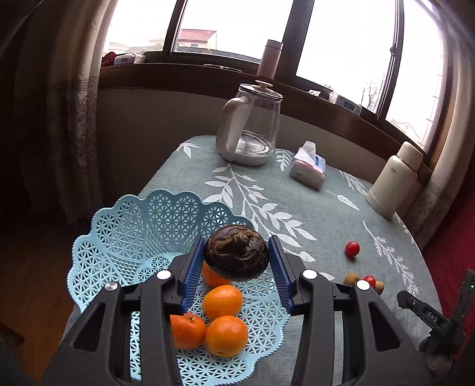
the light blue lattice basket depth: 18.7 centimeters.
the dark brown round fruit depth: 9.9 centimeters.
the tissue pack depth: 43.0 centimeters.
the dark brown round fruit grip opening: 4.0 centimeters.
